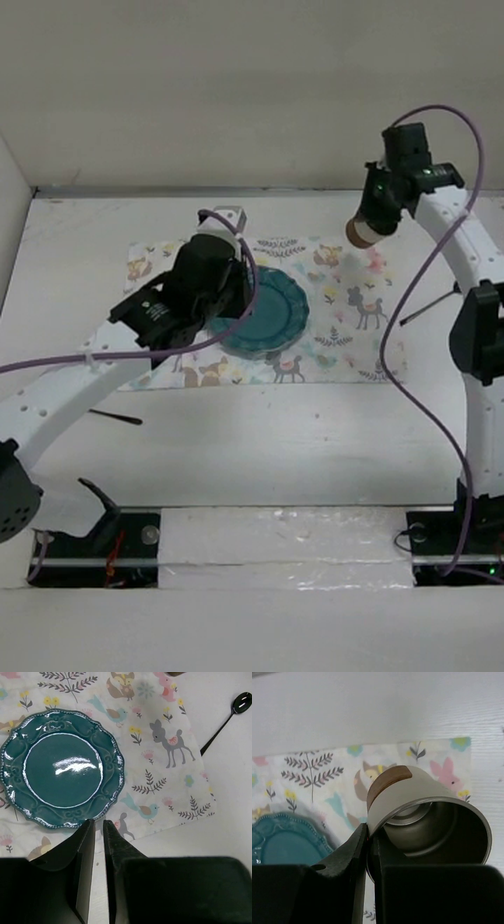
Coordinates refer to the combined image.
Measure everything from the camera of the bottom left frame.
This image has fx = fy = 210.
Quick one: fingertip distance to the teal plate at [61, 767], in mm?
Looks like 228 millimetres.
